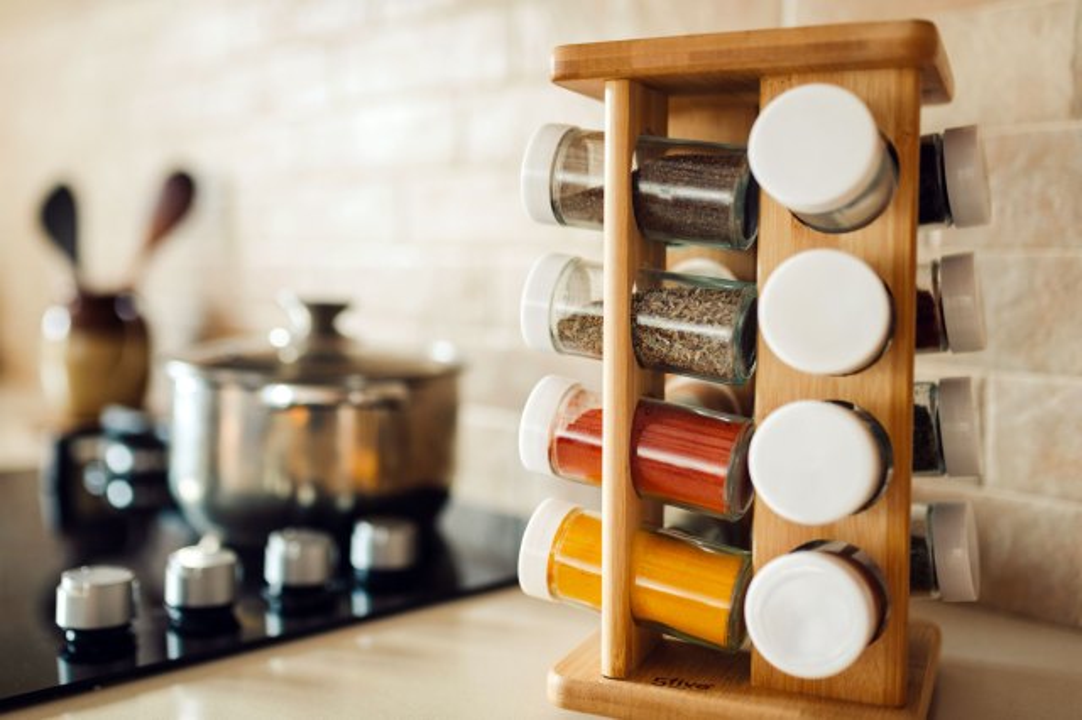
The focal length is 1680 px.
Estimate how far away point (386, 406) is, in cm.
107.4
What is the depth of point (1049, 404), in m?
0.94
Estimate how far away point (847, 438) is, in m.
0.71
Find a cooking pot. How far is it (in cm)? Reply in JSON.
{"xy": [308, 430], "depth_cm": 105.0}
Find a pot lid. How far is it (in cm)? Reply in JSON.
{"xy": [311, 354], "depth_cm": 110.5}
